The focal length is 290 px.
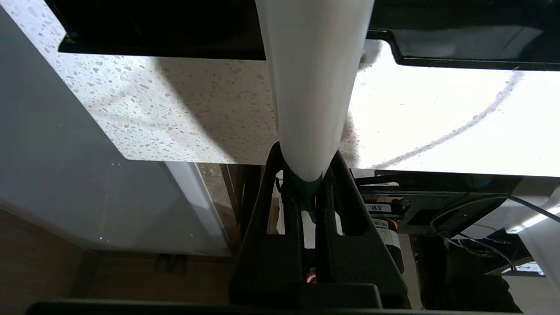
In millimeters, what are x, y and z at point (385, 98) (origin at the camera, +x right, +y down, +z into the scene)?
(70, -43, 191)

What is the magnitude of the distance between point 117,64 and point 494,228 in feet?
1.723

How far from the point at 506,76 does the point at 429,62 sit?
0.334ft

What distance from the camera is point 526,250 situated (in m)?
0.466

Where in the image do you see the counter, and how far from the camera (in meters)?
(175, 109), 0.207 meters

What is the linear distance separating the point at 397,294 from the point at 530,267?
0.659 m

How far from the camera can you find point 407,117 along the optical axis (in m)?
0.205

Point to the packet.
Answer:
[312, 87]

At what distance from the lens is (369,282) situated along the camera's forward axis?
0.235 ft

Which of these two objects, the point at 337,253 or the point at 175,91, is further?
the point at 175,91

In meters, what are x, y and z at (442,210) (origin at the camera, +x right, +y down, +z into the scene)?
(0.225, 0.067, 0.392)

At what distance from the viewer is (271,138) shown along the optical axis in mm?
232

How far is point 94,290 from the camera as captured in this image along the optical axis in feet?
3.751

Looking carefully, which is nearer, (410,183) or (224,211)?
(410,183)

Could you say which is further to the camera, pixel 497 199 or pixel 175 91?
pixel 497 199

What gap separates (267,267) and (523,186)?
0.383m

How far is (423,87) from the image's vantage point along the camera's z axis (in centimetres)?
18.2

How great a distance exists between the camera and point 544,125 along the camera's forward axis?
0.207 meters

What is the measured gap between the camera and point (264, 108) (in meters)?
0.204
